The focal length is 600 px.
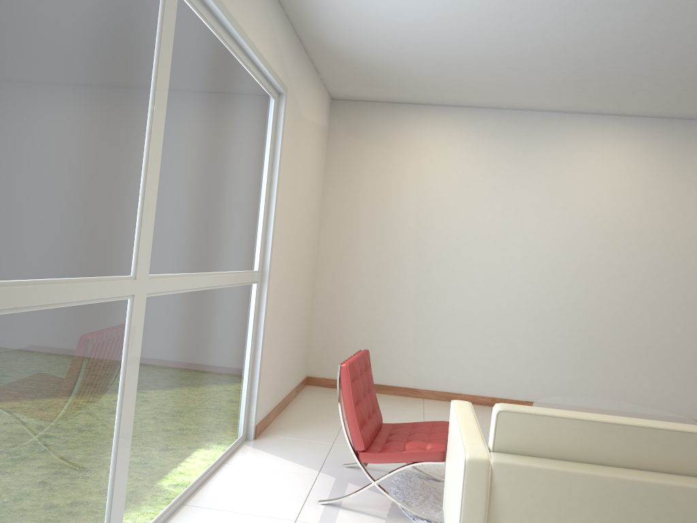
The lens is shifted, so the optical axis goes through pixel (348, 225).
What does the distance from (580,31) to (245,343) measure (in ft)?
10.8

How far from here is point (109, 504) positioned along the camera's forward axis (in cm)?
251

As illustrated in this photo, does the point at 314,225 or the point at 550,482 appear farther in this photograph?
the point at 314,225

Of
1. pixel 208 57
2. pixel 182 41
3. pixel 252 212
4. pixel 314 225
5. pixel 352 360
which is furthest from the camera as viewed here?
pixel 314 225

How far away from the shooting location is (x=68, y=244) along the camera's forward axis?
2.07m

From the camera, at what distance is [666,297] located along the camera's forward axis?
6.23 m

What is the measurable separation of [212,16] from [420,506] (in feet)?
9.88

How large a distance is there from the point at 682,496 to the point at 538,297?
4.33m

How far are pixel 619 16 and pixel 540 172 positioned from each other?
259cm

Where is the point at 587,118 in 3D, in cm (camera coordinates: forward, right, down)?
(644, 256, -114)

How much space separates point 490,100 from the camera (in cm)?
629

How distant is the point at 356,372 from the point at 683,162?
4630mm

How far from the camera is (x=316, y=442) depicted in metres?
4.61

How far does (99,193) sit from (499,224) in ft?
16.2

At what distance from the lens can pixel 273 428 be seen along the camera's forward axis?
4883mm

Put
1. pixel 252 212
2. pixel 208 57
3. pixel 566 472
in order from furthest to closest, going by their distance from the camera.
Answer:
pixel 252 212 > pixel 208 57 > pixel 566 472

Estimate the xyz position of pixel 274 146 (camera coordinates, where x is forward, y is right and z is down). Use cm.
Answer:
(465, -57, -62)

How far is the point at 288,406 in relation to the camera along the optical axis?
5636 millimetres

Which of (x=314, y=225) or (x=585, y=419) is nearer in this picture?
(x=585, y=419)

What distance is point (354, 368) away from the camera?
11.8ft

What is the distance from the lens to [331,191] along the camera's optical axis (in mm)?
6720

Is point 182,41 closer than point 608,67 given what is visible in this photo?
Yes

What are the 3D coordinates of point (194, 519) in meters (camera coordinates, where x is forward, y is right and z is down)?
(3.15, -0.81, 1.53)
